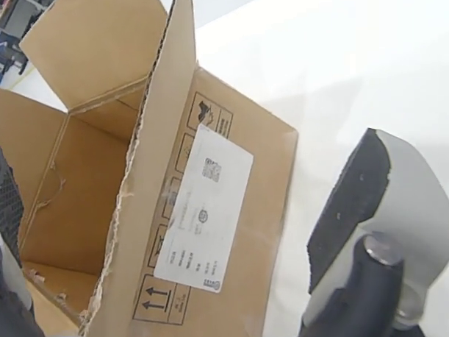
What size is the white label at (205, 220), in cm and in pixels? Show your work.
Real span ~ 12.6 cm
Edge pixels: (186, 285), (229, 140)
Span in pixels = sqrt((229 - 186)**2 + (285 - 140)**2) = 151 px
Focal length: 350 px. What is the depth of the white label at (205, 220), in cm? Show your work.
Distance from the camera = focal length * real span / span in pixels = 350 * 12.6 / 151 = 29.2 cm
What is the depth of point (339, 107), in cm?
37.0
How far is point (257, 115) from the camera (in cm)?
34.1
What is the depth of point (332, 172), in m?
0.344
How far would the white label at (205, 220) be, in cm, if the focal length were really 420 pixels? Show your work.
Distance from the camera = focal length * real span / span in pixels = 420 * 12.6 / 151 = 35.0 cm
